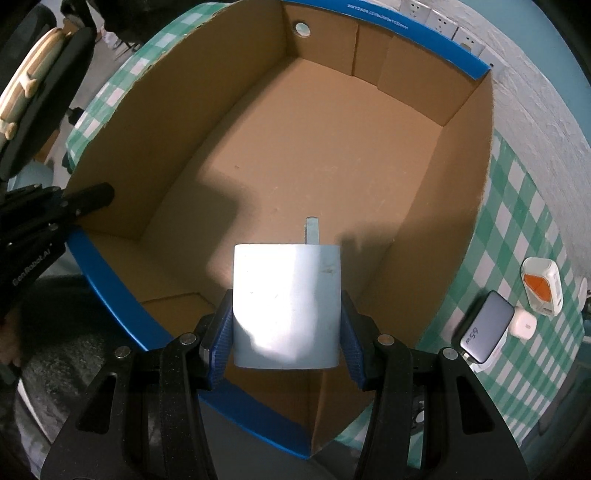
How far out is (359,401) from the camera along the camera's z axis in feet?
0.263

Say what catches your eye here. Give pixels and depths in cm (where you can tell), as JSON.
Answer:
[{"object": "dark power bank", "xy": [485, 326]}, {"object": "tablecloth", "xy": [524, 206]}, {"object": "small white case", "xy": [523, 324]}, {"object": "white charger", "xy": [286, 306], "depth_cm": 9.3}]

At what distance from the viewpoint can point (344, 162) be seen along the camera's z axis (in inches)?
8.09

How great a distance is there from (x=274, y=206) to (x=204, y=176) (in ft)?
0.267

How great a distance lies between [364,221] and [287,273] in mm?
127

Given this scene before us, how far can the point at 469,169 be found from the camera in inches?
4.04

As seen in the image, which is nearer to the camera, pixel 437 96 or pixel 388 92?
pixel 437 96

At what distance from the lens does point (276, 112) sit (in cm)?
21.9

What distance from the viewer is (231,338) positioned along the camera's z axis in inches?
3.64

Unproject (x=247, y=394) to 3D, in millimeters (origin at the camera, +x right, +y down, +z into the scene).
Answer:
(-22, 87, 105)

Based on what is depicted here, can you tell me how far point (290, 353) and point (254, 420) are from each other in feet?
0.150

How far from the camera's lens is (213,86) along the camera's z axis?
7.04 inches

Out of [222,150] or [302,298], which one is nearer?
[302,298]

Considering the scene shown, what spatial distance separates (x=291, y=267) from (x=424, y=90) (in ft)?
0.765

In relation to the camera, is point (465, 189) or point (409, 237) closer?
point (465, 189)

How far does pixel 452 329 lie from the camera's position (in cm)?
17.7

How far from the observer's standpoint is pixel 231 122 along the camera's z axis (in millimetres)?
222

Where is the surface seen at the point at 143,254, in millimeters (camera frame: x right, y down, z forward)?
(-142, 15, 194)
